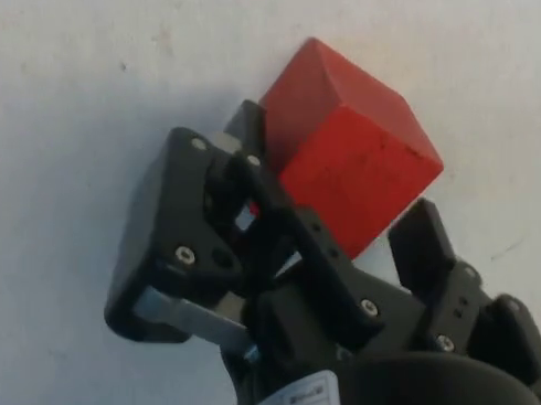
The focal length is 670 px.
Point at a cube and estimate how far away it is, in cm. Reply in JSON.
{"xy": [349, 160], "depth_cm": 21.7}
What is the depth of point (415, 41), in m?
0.250
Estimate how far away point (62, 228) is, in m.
0.283
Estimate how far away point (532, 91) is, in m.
0.271
